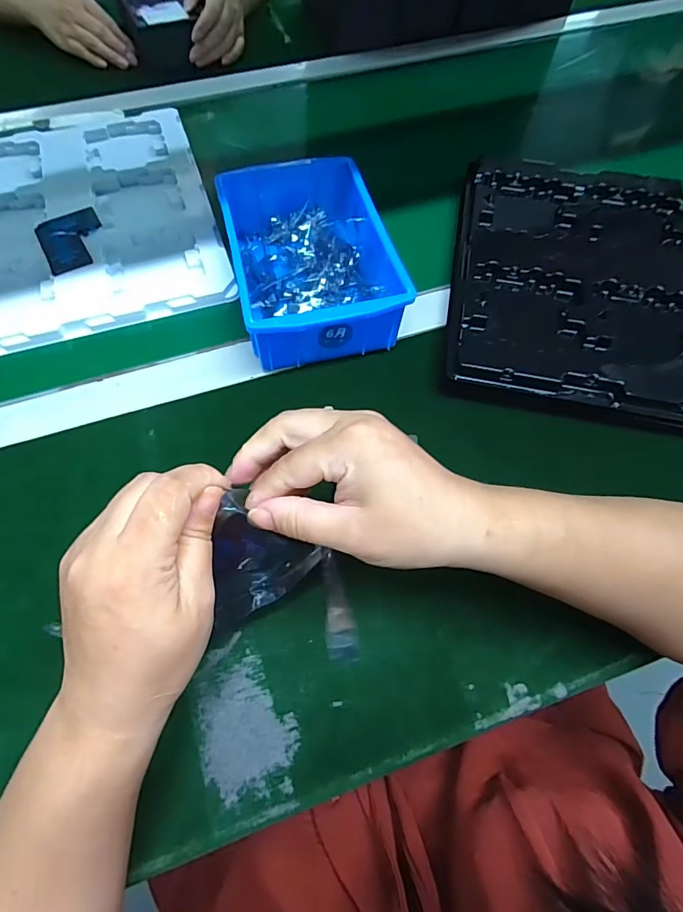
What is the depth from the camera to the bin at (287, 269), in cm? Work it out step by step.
Edge pixels: (298, 160), (340, 358)
Actual size parallel to the image plane ≈ 18.2 cm
Apparent size = sqrt((340 - 298)^2 + (358 - 160)^2) = 202 px
Focal length ≈ 450 px
Distance = focal length * actual size / apparent size = 450 * 18.2 / 202 = 40.5 cm
